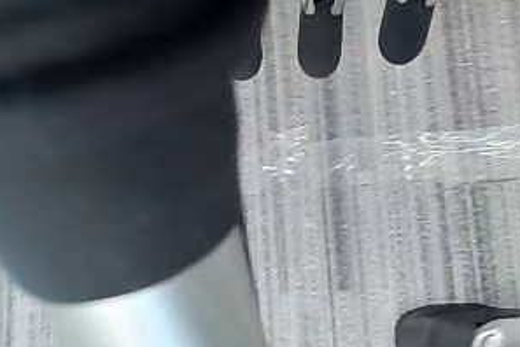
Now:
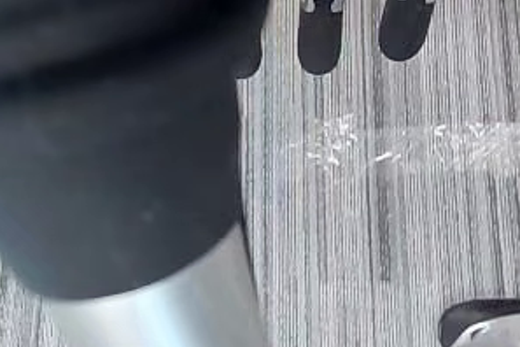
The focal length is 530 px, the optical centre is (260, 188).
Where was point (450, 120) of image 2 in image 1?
[400, 129]
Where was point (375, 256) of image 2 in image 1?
[333, 266]
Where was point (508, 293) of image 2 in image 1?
[459, 298]
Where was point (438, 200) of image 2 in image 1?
[391, 209]
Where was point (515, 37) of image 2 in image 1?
[459, 45]
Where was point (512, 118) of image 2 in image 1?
[458, 126]
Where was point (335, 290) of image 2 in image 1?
[295, 300]
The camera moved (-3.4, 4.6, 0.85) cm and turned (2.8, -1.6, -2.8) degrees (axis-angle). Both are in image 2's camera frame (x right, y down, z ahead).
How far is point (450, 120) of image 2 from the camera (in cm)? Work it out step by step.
Same point in image 1: (400, 129)
Lens distortion: small
Without the rotation = (400, 129) rotated by (-2.8, 1.6, 2.8) degrees = (417, 162)
Parallax in y = 162 − 120 = 42 px
Pixels from centre = 162 − 188 = -26 px
Depth = (focal length × move down − pixels from centre × move ahead) / parallax = (530 × 4.6 − (-26) × 0.85) / 42 = (2438 − (-22.1)) / 42 = 2460.1 / 42 = 58.6 cm
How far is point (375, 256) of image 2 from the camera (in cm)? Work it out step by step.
Same point in image 1: (333, 266)
Lens distortion: small
Without the rotation = (333, 266) rotated by (-2.8, 1.6, 2.8) degrees = (344, 297)
Parallax in y = 297 − 256 = 41 px
Pixels from centre = 297 − 188 = 109 px
Depth = (focal length × move down − pixels from centre × move ahead) / parallax = (530 × 4.6 − 109 × 0.85) / 41 = (2438 − 92.65) / 41 = 2345.35 / 41 = 57.2 cm
